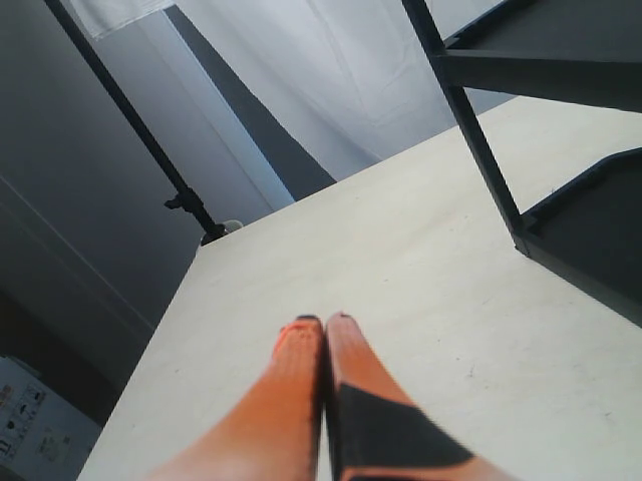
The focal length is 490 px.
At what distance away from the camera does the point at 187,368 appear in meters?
0.553

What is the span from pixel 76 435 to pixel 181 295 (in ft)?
2.632

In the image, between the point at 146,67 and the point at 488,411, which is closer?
the point at 488,411

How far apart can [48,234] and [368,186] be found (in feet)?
3.257

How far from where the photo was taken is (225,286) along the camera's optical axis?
0.679 m

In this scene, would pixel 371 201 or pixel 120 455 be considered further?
pixel 371 201

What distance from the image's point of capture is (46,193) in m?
1.277

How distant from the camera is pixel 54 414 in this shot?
1231 mm

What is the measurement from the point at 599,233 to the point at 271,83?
709 mm

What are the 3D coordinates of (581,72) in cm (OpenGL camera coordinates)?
(12.0, 6.7, -22.9)

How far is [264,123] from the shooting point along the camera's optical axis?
1143 millimetres

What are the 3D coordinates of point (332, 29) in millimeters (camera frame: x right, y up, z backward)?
(24, 333, -873)

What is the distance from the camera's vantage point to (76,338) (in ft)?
4.794

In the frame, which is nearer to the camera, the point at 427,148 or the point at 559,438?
the point at 559,438

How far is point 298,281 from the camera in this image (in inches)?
23.05

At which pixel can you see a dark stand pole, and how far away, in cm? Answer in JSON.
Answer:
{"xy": [151, 150], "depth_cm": 92.4}

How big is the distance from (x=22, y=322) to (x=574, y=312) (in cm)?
139.3

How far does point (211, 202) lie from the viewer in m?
1.271
